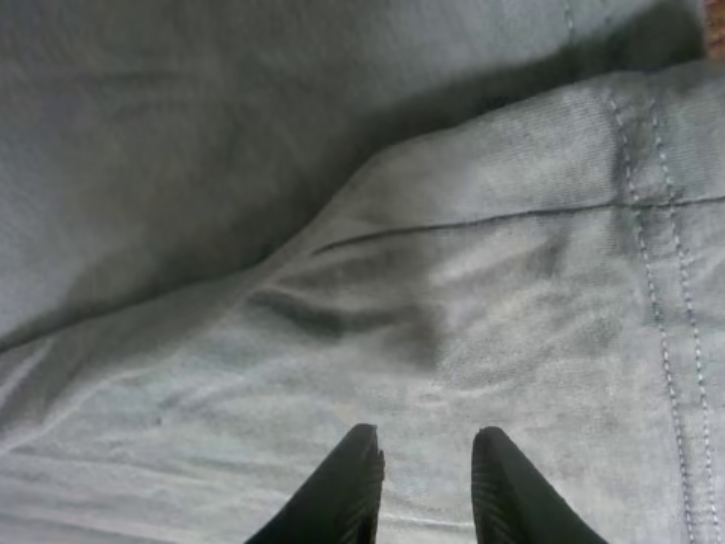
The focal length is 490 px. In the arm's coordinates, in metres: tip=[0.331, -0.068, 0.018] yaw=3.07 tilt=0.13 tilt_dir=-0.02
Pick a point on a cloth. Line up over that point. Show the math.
Cloth: pixel (521, 287)
Where the gripper would land: (437, 372)
Offset right in the image ≈ 0.017 m
Offset up in the image ≈ 0.024 m
Image right, in the arm's axes = (cos(yaw), sin(yaw)) = (cos(3.07), sin(3.07)) = (-0.997, 0.072)
Image up, in the arm's axes = (-sin(yaw), cos(yaw)) = (-0.072, -0.997)
Move = offset right × image right + offset up × image up = 0.017 × (-0.997, 0.072) + 0.024 × (-0.072, -0.997) = (-0.019, -0.023) m
Goal = tip + move = (0.331, -0.068) + (-0.019, -0.023) = (0.312, -0.091) m
Distance to move = √((-0.019)² + (-0.023)²) = 0.030 m
Already lined up (within 0.02 m)? 0.030 ≥ 0.02, so no
